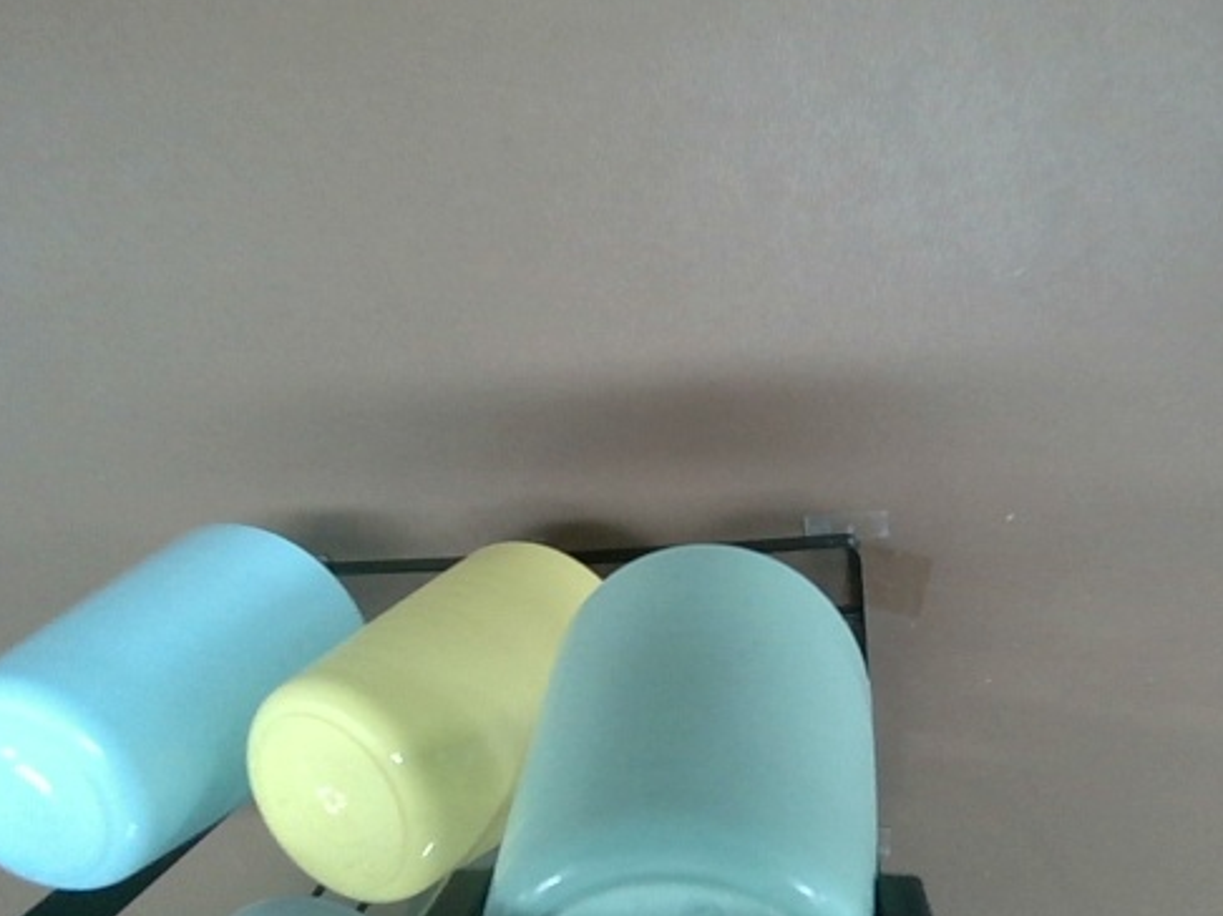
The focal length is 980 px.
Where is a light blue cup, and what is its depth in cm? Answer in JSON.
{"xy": [119, 705], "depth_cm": 21.9}
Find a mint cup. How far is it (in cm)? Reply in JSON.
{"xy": [685, 793], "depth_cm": 13.6}
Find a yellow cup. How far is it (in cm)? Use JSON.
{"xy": [411, 746], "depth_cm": 21.2}
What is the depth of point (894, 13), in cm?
30.2
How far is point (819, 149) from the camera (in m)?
0.314
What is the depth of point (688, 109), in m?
0.313
